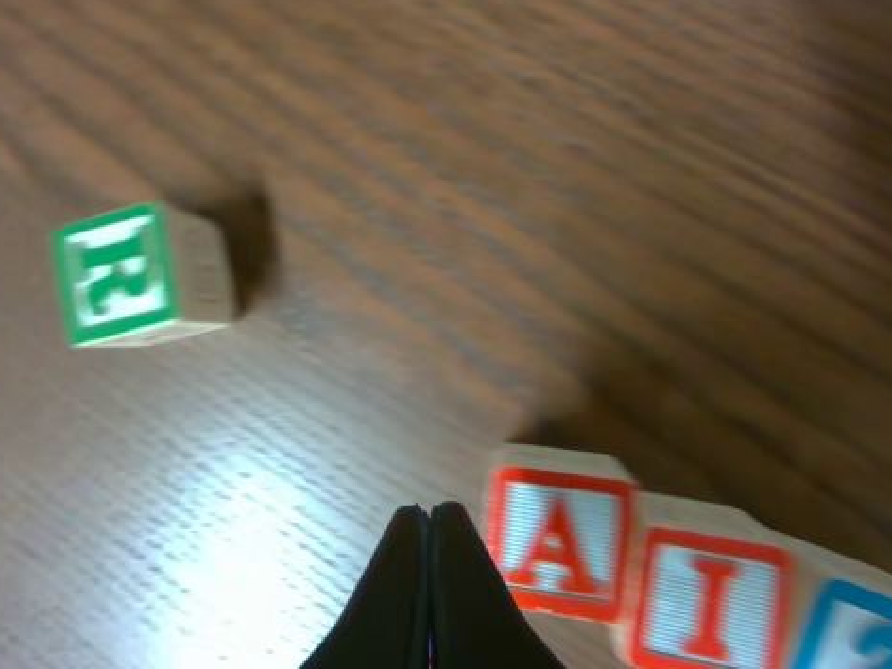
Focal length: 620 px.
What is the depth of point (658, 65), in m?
0.16
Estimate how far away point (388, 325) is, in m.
0.17
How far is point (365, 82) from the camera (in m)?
0.17
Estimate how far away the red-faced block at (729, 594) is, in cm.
11.9
